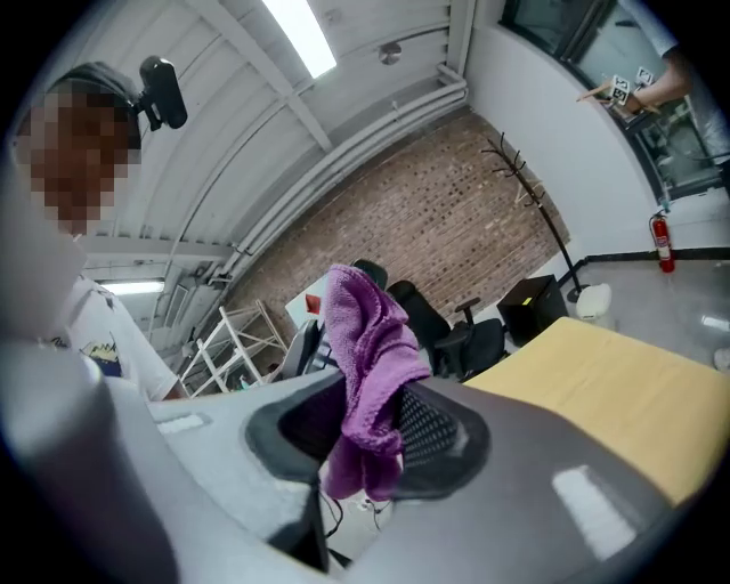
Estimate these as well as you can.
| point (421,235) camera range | 1.75 metres |
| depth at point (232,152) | 1.05 metres |
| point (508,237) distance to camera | 1.54 metres |
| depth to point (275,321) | 2.23 metres |
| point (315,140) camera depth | 1.50 metres |
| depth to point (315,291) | 1.37 metres |
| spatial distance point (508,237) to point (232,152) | 2.88 metres |
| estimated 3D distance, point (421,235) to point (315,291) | 1.22 metres |
